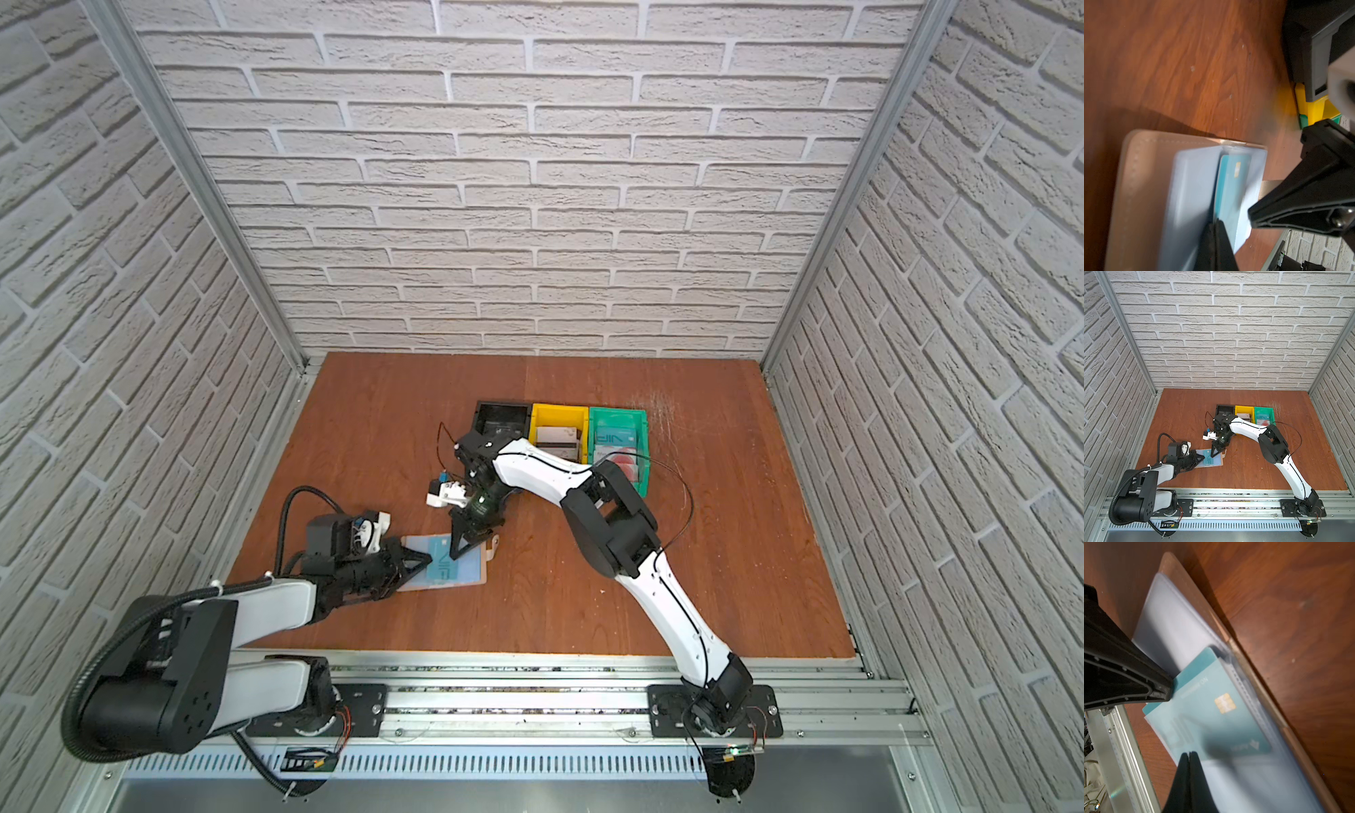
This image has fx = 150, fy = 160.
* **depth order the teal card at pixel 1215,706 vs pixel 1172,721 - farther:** Pixel 1172,721
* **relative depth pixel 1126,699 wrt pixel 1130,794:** -189 mm
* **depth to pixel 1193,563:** 78 mm
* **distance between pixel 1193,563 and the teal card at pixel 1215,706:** 73 mm
